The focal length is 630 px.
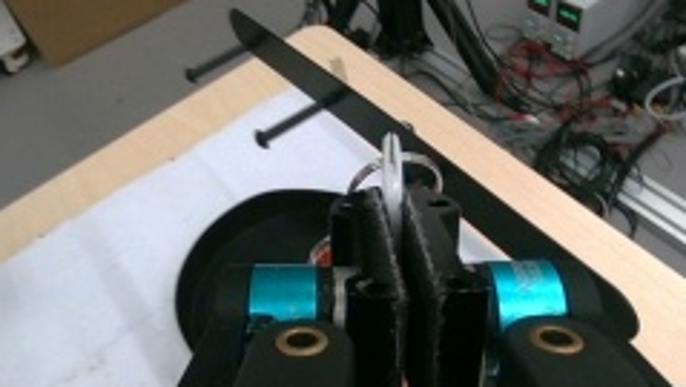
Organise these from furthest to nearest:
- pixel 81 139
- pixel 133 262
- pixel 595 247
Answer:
1. pixel 81 139
2. pixel 133 262
3. pixel 595 247

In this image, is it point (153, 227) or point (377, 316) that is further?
point (153, 227)

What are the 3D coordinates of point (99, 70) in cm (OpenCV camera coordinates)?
(-70.7, -35.6, 179.7)

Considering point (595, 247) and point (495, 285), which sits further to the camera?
point (595, 247)

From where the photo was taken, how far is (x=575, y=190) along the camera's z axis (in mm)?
1248

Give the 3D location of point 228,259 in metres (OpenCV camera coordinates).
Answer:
(-0.086, 0.050, 0.463)

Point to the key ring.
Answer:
(391, 176)

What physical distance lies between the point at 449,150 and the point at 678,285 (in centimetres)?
19.0

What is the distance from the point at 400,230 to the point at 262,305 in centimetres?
3.0

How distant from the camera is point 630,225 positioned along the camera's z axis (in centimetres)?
120.9

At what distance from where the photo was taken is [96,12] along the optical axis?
5.937 feet

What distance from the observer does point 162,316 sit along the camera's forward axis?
1.453ft

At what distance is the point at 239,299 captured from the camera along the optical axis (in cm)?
8.6

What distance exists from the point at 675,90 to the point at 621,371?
148.9 cm

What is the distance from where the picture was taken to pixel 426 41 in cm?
157.6

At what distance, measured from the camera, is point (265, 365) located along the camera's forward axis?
6.5cm

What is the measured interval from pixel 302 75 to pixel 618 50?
4.572 ft

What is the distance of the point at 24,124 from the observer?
1.695 meters
